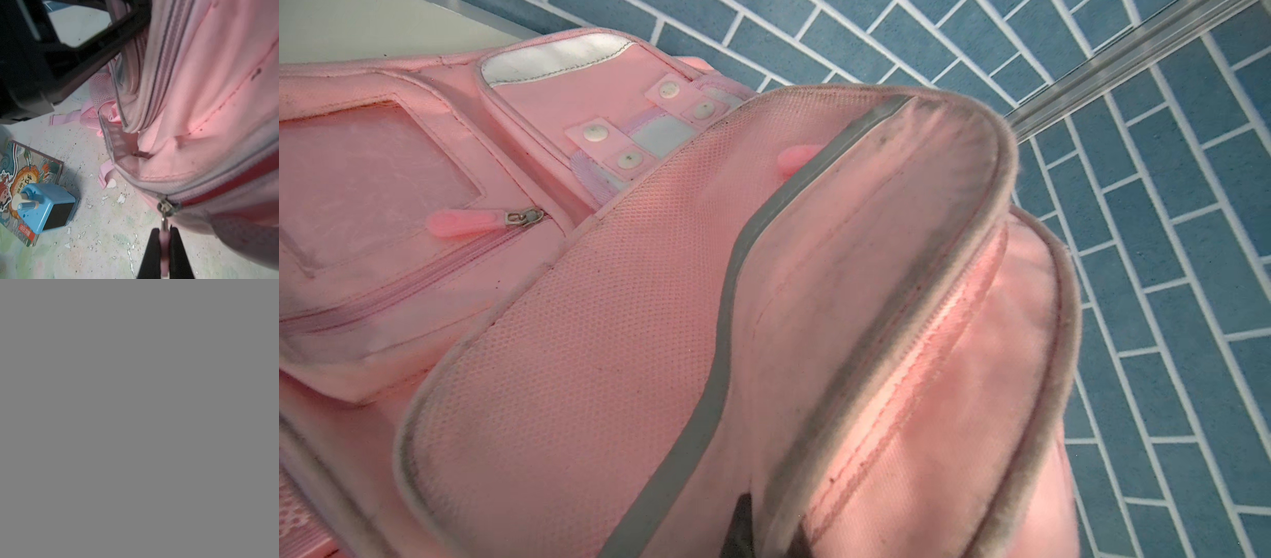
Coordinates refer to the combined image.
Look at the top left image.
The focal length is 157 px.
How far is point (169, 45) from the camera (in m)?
0.08
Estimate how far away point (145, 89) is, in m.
0.09
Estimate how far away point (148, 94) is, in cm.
9.4
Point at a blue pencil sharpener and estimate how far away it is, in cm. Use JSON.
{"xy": [45, 207], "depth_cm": 26.2}
